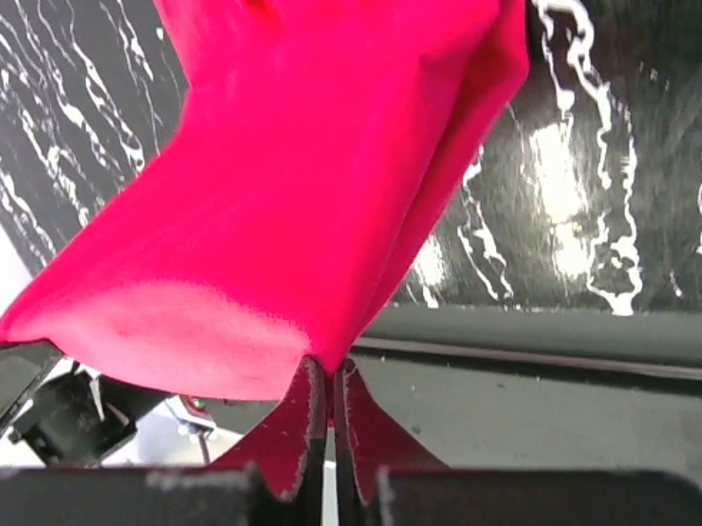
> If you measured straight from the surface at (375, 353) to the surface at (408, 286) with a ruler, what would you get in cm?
Around 7.1cm
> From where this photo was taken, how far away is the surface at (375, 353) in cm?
Around 38.4cm
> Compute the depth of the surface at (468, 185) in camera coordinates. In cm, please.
Around 28.0cm
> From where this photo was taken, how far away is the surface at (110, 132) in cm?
Around 45.0cm
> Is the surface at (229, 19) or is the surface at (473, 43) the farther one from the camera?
The surface at (229, 19)
